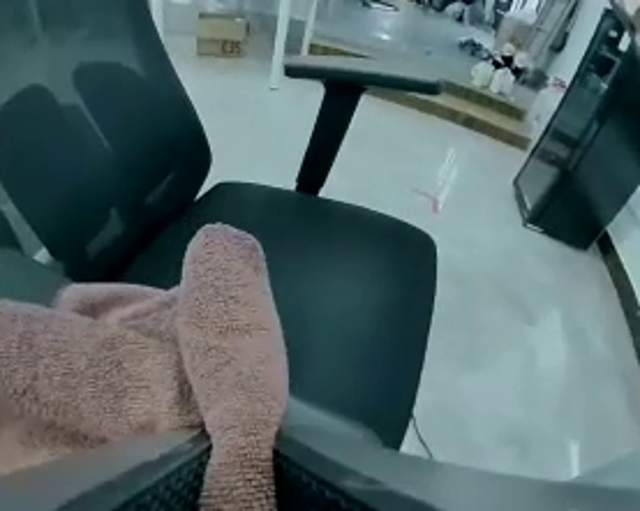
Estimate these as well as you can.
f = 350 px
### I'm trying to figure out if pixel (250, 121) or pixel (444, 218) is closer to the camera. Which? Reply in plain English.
That would be pixel (444, 218).

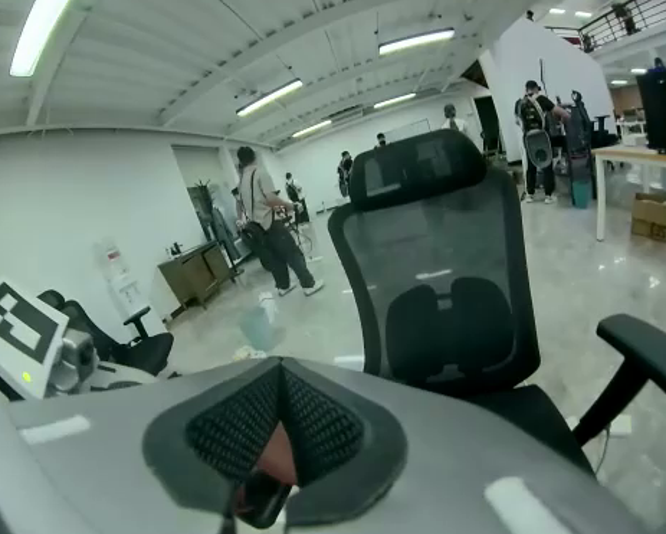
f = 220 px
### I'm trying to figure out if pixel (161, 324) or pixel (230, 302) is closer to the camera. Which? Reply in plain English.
That would be pixel (161, 324).

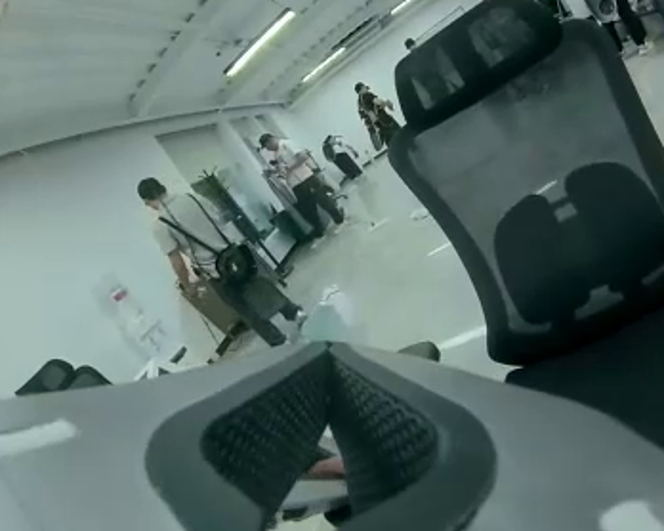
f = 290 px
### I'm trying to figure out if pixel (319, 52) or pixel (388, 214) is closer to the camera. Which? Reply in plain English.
That would be pixel (388, 214).

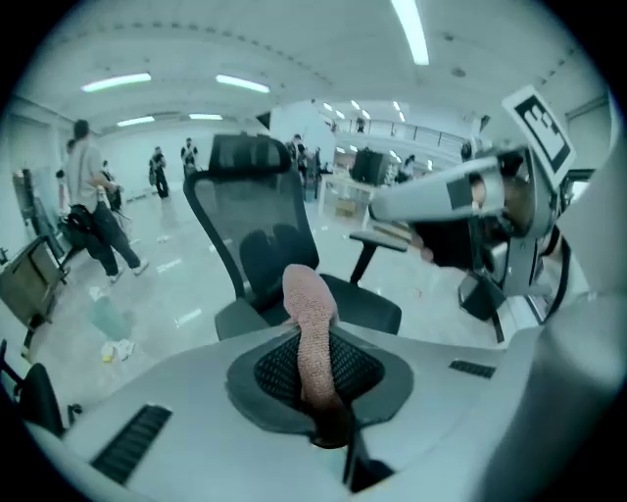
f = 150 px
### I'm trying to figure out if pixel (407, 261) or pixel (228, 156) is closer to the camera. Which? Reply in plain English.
That would be pixel (228, 156).

